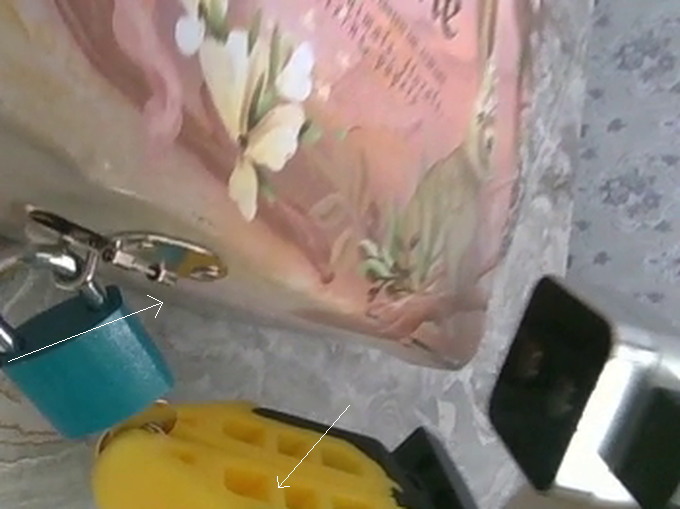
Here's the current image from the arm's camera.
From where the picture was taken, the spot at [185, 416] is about 7 inches away.
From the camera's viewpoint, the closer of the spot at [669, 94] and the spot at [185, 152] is the spot at [185, 152].
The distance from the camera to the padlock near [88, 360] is 5 inches.
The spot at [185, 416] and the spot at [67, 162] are 3 inches apart.
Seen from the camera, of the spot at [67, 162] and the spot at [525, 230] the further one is the spot at [525, 230].
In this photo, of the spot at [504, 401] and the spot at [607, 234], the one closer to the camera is the spot at [504, 401].
